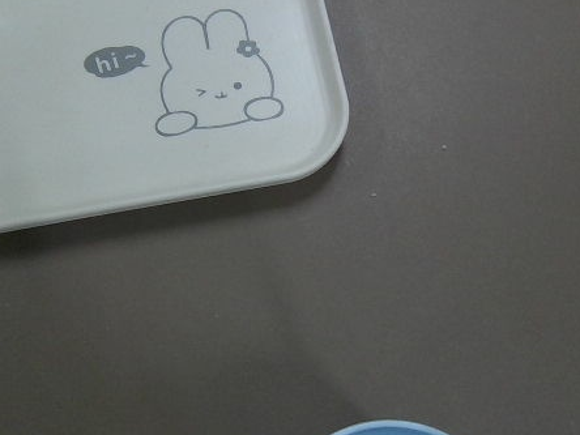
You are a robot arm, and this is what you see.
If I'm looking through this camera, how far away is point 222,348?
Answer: It's roughly 25.7cm from the lens.
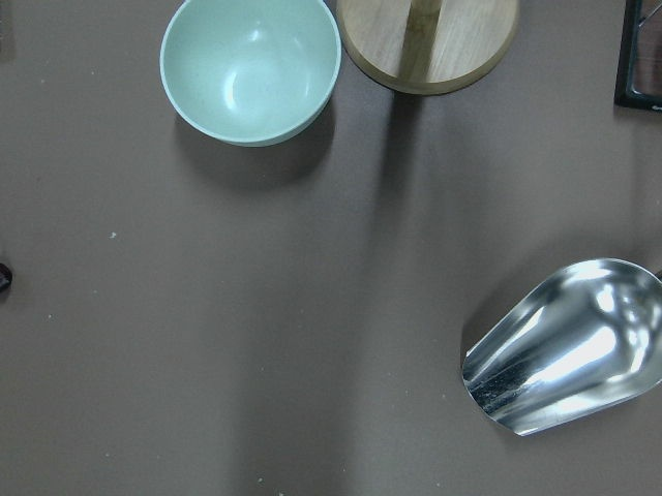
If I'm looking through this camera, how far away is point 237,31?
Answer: It's roughly 39.0cm from the lens.
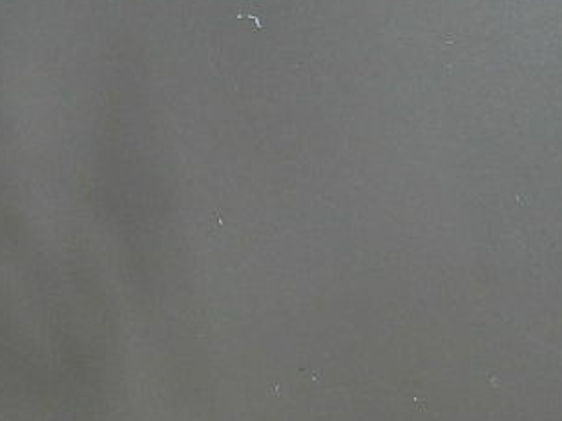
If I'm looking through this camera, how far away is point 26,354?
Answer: It's roughly 33.1cm from the lens.
